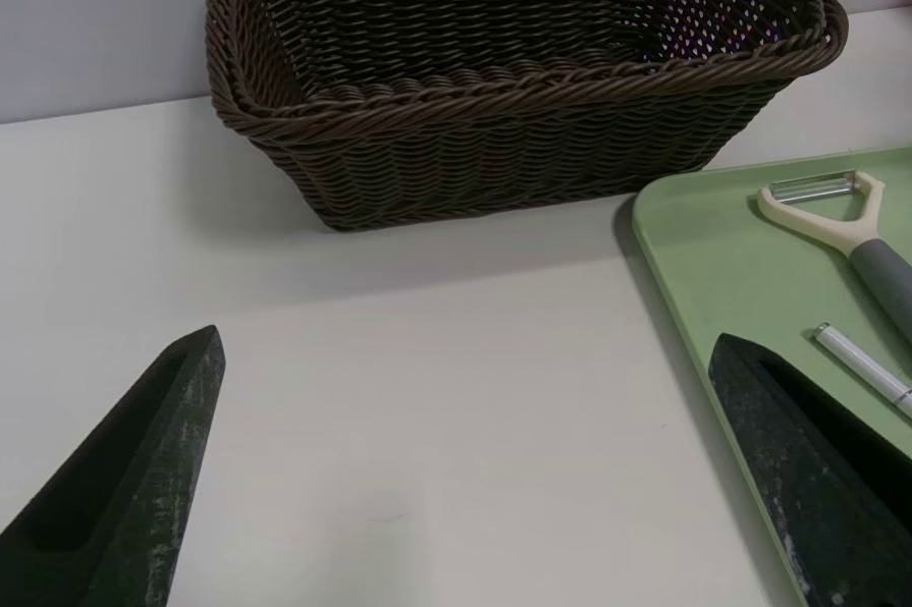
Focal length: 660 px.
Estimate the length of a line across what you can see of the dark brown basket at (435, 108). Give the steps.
True span ≈ 26.2 cm
Opposite edges: (219, 114), (754, 114)
Apparent span = 754 − 219 = 535 px
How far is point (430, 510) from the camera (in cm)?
28.1
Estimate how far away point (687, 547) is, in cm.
26.4
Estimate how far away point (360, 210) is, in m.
0.362
